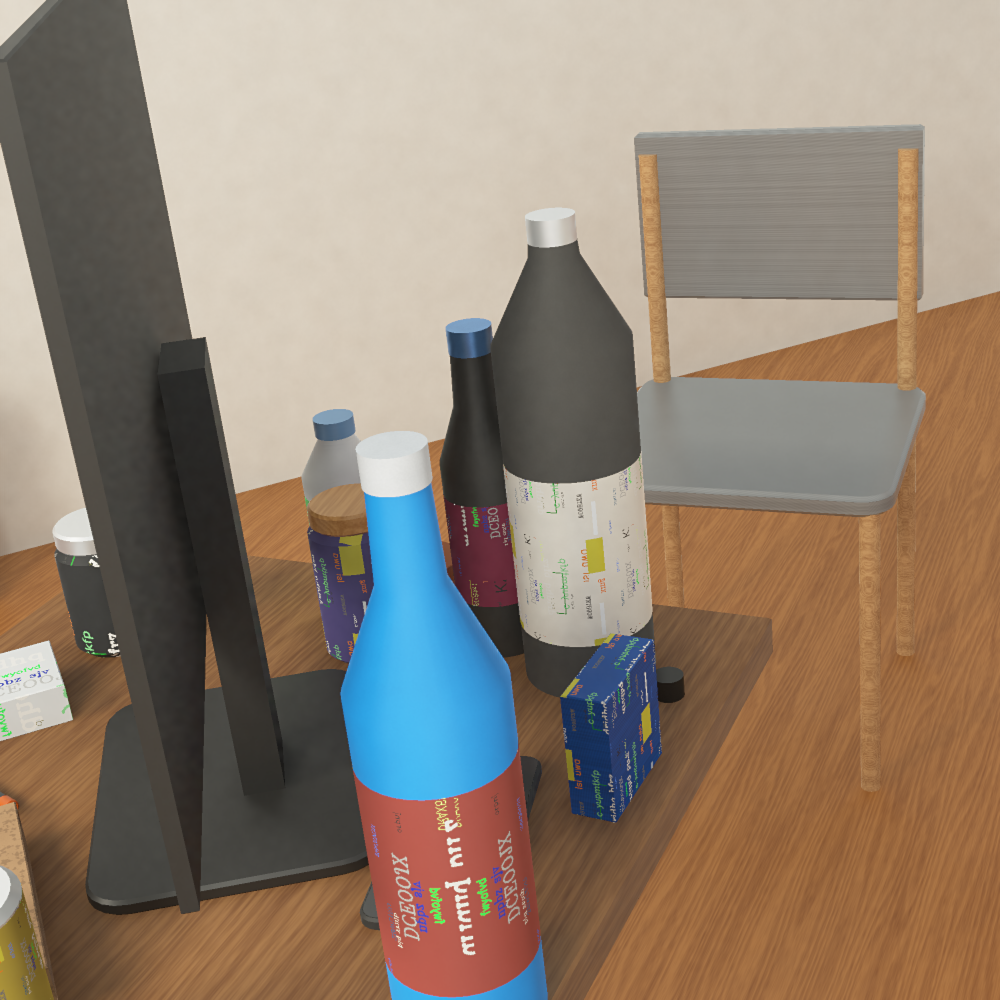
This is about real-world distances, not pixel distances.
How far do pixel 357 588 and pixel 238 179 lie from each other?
228.6 centimetres

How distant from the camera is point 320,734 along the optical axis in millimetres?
991

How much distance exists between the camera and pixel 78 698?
42.67 inches

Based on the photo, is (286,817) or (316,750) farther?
(316,750)

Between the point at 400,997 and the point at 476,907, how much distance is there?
75mm

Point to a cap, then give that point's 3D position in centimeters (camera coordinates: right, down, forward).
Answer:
(670, 684), at (10.9, 11.8, 99.5)

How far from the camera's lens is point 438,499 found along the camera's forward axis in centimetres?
327.4

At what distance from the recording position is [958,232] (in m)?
4.004

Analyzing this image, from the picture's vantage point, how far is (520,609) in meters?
1.024

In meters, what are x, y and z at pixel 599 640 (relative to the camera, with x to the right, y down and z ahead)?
(0.064, 0.090, 0.996)

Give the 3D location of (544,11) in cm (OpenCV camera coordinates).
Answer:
(9.5, -104.5, 333.1)

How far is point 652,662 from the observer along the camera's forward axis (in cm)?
91.8

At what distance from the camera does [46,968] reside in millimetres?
783

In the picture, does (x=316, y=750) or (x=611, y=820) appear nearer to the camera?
(x=611, y=820)

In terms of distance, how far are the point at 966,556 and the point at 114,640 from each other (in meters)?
2.023

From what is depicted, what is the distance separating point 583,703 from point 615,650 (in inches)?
2.15

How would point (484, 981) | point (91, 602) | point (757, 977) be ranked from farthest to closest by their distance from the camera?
1. point (757, 977)
2. point (91, 602)
3. point (484, 981)

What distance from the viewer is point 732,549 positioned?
2926 millimetres
